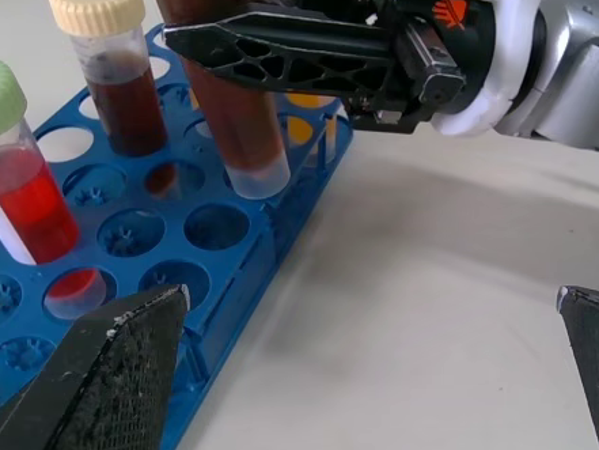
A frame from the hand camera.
Order pixel column 317, row 150 and the blue rack at pixel column 106, row 242 by distance to the camera: which is closest?
(A) pixel column 317, row 150 (B) the blue rack at pixel column 106, row 242

B

Order pixel column 586, row 258 and pixel column 67, row 415 by distance to the camera: which is closest?
(A) pixel column 67, row 415 (B) pixel column 586, row 258

A

Order pixel column 341, row 197 and pixel column 379, row 399 by distance to the camera: which is closest?
(A) pixel column 379, row 399 (B) pixel column 341, row 197

A

Depth estimate for pixel column 273, row 181, please.
(A) 4.3 inches (B) 9.5 inches (C) 6.4 inches (D) 2.9 inches

B

